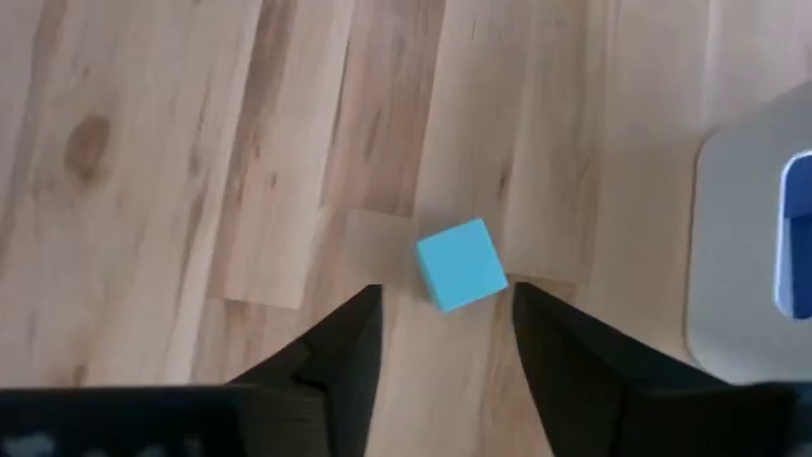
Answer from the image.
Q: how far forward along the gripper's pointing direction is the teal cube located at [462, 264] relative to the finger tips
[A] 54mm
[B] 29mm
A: [A] 54mm
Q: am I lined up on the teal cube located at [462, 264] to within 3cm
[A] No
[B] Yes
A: [B] Yes
